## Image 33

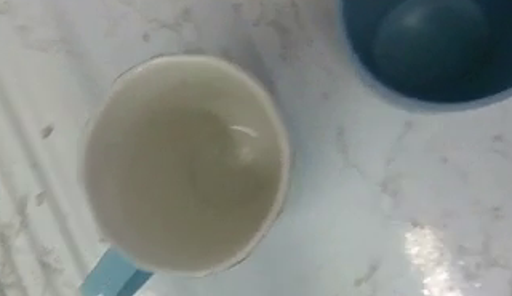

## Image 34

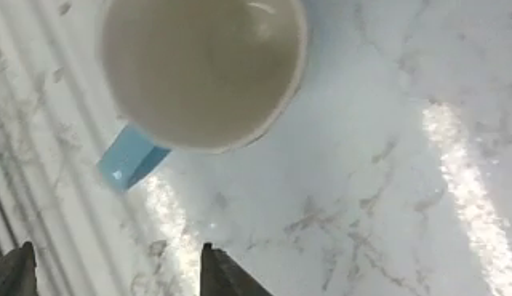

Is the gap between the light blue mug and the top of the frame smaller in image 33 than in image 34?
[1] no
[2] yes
[1]
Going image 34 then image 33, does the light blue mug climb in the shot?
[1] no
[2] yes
[1]
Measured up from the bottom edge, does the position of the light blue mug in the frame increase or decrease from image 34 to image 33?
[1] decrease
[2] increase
[1]
